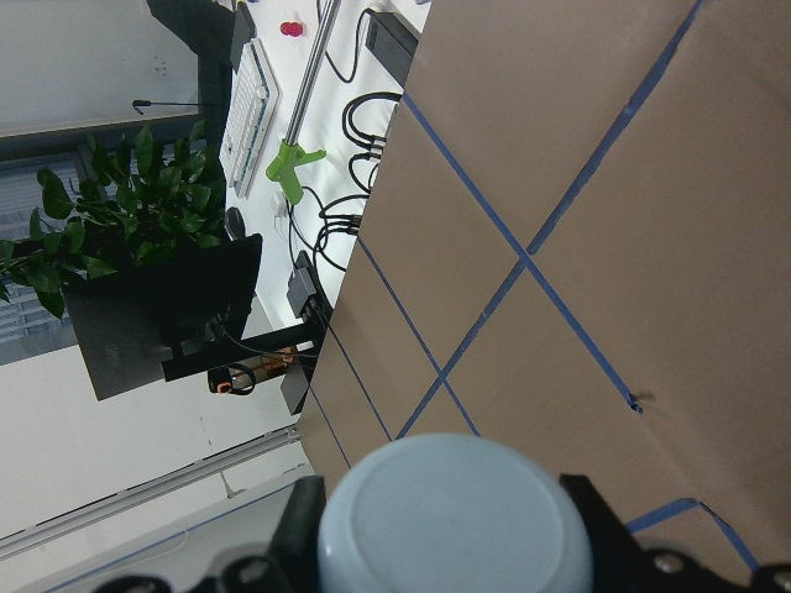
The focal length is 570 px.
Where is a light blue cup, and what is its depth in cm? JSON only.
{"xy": [440, 513], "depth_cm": 12.3}
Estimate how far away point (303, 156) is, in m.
0.96
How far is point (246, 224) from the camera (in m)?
1.51
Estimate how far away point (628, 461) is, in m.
0.49
